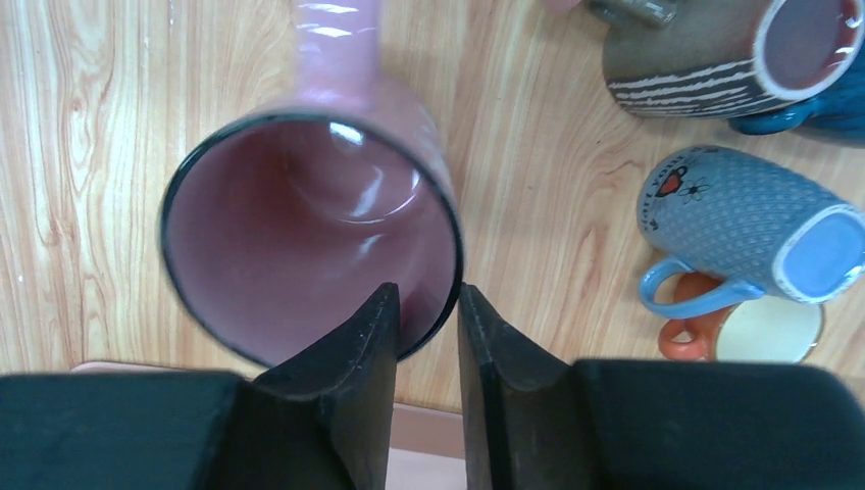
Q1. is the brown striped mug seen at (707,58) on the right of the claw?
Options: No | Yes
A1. Yes

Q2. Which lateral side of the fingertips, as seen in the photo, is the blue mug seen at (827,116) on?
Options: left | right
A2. right

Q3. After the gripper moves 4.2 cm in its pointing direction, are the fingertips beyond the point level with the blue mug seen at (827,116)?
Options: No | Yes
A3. No

